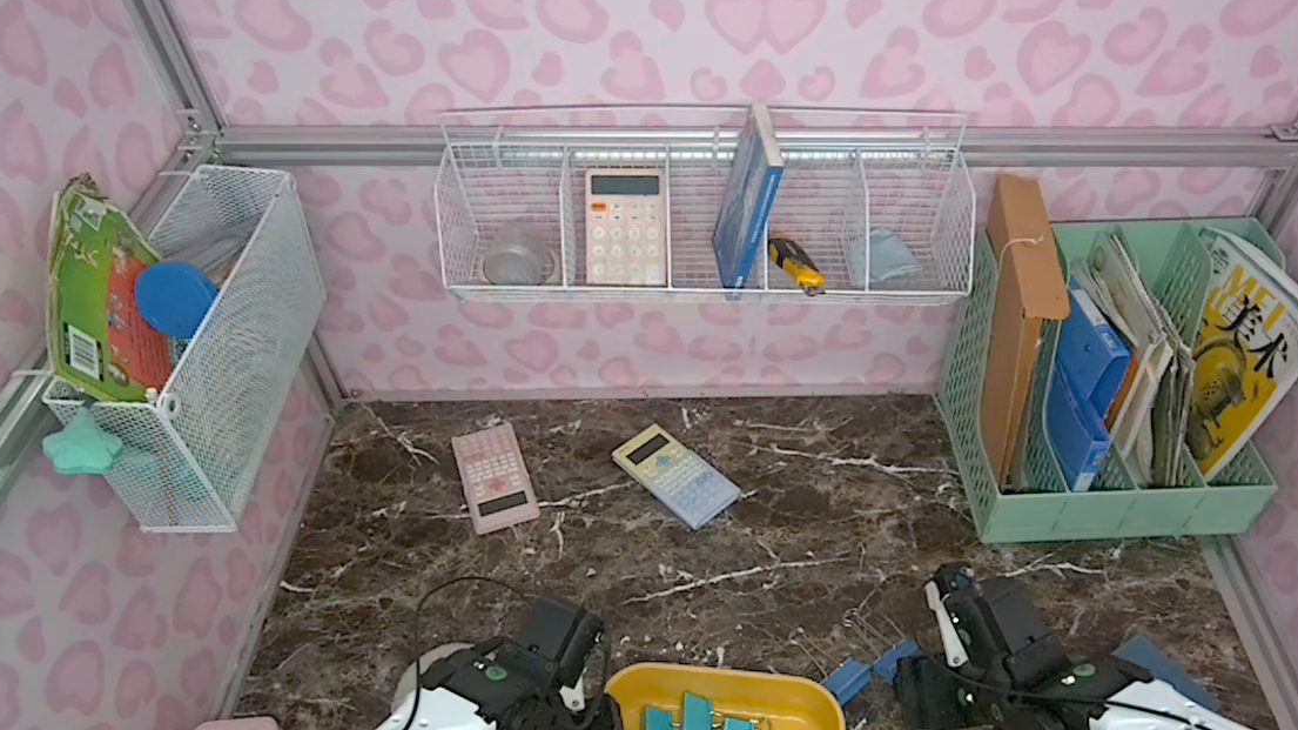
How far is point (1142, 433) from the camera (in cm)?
101.6
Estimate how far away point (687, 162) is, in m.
0.959
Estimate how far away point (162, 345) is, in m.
0.794
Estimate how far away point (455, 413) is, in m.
1.225
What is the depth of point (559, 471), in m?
1.150
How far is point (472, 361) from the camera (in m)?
1.228
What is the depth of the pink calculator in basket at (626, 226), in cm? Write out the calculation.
Opposite edges: (626, 166), (626, 285)
True size ~ 13.0 cm
Apparent size = 285 - 166 = 119 px
Focal length ~ 880 px
Distance = focal length * true size / apparent size = 880 * 13.0 / 119 = 96.1 cm
